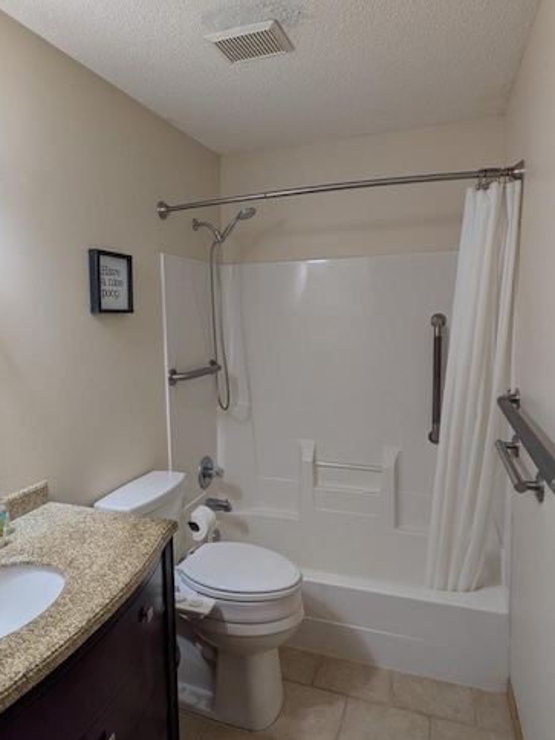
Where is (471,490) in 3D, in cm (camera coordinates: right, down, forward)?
(76, 47, 208)

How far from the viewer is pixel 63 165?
1549 mm

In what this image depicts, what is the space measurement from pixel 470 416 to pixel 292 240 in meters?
1.22

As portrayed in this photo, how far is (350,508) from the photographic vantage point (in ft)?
8.40

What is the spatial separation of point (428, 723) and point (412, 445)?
1.09 meters

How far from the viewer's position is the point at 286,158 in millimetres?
2577

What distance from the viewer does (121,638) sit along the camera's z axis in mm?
1103

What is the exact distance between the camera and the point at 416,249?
2.41 m

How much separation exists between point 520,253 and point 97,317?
151 cm

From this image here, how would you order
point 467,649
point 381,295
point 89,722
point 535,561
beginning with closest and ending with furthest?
point 89,722 → point 535,561 → point 467,649 → point 381,295

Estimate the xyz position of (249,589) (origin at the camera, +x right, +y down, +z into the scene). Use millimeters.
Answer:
(-102, 740, 1728)

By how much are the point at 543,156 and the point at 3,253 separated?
152 cm

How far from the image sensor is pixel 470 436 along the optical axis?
2048mm

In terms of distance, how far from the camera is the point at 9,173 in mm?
1351

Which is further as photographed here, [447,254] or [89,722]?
[447,254]

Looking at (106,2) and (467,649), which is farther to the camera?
(467,649)

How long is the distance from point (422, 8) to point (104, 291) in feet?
4.25

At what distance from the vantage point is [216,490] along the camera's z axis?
8.75 ft

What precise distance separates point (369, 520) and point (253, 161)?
1931mm

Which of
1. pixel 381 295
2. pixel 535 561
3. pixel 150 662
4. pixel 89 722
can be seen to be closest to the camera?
pixel 89 722

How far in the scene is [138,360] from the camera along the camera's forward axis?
1967 millimetres

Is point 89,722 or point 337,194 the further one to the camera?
point 337,194

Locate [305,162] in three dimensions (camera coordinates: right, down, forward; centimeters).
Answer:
(13, -106, 255)
